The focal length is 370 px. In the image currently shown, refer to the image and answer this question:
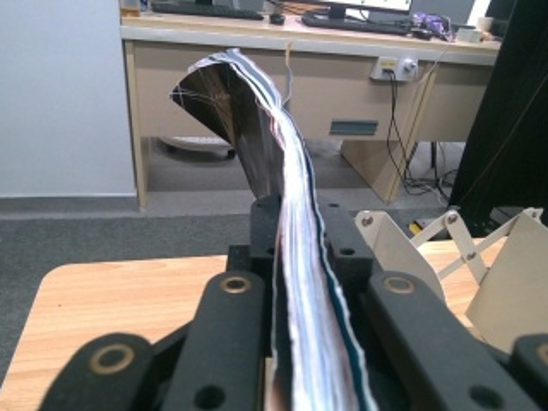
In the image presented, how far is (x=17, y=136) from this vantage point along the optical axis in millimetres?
1300

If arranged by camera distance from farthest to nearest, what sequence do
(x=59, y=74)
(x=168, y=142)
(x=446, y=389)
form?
(x=168, y=142)
(x=59, y=74)
(x=446, y=389)

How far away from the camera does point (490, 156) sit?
1.506 meters

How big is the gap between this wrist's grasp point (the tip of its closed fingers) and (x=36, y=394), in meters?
0.298

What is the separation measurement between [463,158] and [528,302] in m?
1.355

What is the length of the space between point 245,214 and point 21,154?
2.975ft

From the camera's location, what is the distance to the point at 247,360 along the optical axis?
0.054 m

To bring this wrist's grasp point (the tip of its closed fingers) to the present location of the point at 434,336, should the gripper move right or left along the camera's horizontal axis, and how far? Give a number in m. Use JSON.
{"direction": "right", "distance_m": 0.021}

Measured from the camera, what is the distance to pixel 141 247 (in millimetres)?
1370

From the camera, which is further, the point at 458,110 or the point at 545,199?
the point at 458,110

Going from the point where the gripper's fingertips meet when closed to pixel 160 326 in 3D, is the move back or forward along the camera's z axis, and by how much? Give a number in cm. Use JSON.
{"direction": "forward", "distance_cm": 24.5}

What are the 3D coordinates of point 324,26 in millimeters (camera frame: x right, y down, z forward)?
(207, -742, 1549)

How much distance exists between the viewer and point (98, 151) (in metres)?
1.403

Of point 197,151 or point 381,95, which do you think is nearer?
point 381,95

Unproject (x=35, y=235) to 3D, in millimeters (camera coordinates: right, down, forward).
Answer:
(-902, 113, 1351)

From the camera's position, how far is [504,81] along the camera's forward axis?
136.1cm

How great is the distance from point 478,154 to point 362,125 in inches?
18.66

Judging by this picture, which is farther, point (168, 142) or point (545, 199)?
point (168, 142)

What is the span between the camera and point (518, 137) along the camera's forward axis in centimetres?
142.5

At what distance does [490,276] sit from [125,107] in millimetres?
1292

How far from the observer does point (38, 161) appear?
137.3cm

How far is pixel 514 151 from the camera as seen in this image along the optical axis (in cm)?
145.5

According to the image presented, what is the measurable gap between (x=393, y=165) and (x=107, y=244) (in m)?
1.340

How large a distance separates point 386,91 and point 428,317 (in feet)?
5.492

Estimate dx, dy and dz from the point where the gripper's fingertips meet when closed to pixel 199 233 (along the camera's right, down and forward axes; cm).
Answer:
(-30.6, 10.7, 137.4)

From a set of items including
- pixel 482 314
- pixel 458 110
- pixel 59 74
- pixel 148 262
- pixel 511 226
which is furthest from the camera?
pixel 458 110

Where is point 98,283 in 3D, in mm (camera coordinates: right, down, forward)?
(-192, 85, 395)
